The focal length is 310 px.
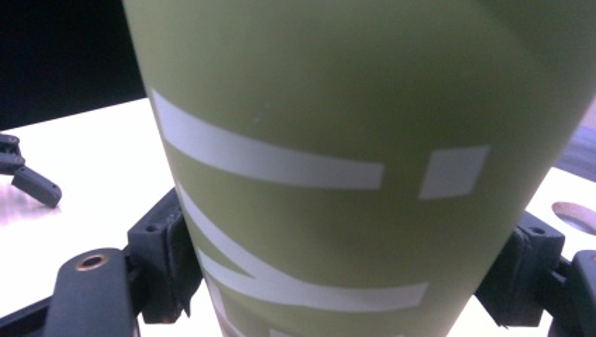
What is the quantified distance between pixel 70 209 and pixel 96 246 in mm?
61

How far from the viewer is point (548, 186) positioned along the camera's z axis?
1.119ft

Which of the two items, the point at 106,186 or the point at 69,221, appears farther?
the point at 106,186

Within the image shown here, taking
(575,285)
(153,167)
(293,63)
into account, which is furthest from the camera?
(153,167)

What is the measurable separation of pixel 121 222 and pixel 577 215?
0.446 meters

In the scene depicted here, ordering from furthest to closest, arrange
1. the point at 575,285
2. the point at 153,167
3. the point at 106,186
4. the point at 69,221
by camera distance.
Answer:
1. the point at 153,167
2. the point at 106,186
3. the point at 69,221
4. the point at 575,285

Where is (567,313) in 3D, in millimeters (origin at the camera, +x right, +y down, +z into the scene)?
(56, 30, 63)

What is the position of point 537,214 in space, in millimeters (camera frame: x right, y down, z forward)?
(238, 46, 301)

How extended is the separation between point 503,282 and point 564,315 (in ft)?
0.037

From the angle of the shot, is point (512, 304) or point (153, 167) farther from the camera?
point (153, 167)

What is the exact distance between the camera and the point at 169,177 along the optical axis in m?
0.326

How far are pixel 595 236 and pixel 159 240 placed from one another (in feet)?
1.231

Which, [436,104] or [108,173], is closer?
[436,104]

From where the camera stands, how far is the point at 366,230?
45 millimetres

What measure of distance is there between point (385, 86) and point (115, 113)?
1.649 ft

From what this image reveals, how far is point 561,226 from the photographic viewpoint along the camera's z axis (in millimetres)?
287

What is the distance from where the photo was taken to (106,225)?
269 mm

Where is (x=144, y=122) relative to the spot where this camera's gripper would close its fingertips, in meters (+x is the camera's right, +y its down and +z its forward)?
(-0.222, -0.070, 0.311)

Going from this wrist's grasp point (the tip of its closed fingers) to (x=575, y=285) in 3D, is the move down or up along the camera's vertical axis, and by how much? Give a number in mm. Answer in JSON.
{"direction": "down", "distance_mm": 17}

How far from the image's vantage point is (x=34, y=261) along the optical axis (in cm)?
23.6

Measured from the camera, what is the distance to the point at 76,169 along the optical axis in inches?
13.13

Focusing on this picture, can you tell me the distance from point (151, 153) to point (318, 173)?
0.367 m

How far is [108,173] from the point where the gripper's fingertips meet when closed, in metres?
0.304

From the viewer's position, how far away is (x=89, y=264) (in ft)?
0.207

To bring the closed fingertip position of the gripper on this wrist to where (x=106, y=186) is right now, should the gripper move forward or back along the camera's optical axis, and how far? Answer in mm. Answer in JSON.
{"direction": "forward", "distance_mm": 200}

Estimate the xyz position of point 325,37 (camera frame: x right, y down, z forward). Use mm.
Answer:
(3, -14, 32)

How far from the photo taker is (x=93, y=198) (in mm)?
296
